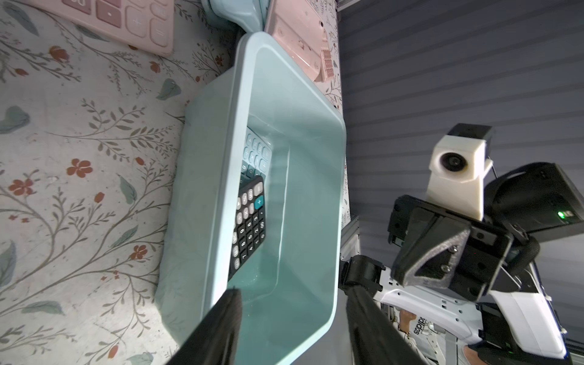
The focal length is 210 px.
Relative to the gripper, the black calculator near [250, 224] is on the left.
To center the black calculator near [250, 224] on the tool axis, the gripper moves 6 cm to the left and 11 cm down.
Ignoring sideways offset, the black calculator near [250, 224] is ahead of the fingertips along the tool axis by 19 cm.
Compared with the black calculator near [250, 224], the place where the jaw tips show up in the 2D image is lower.
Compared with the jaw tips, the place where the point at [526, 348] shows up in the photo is lower.
